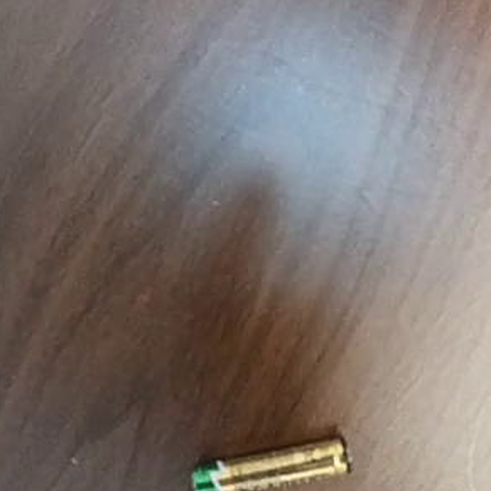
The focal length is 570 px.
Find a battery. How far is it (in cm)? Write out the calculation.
Position in the image: (318, 459)
Opposite edges: (192, 484), (348, 455)
Apparent size = √((348 − 192)² + (484 − 455)²) = 159 px
True size ≈ 4.4 cm
Depth = focal length × true size ÷ apparent size = 570 × 4.4 ÷ 159 = 15.8 cm
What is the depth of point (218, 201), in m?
0.148
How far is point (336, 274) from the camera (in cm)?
14.8
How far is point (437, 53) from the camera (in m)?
0.140
